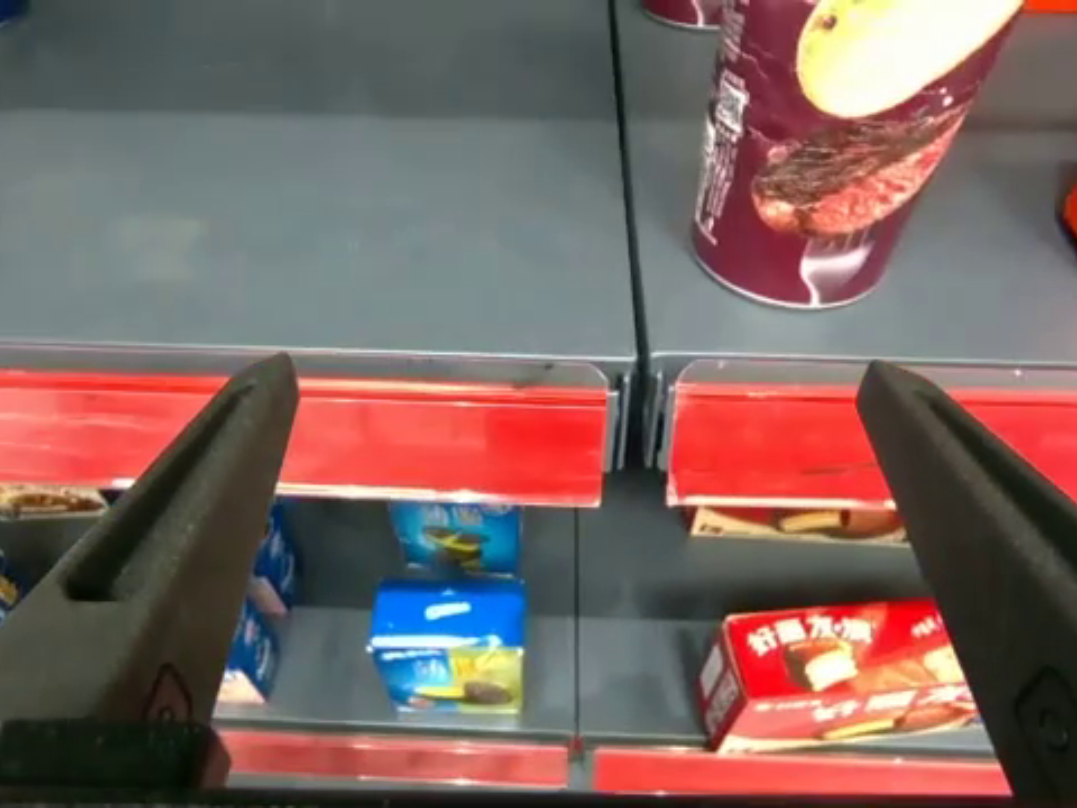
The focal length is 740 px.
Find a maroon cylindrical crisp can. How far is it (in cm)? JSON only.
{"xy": [851, 77], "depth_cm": 17.6}
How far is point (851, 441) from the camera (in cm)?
21.4
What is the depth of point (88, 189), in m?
0.279
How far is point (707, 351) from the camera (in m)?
0.221
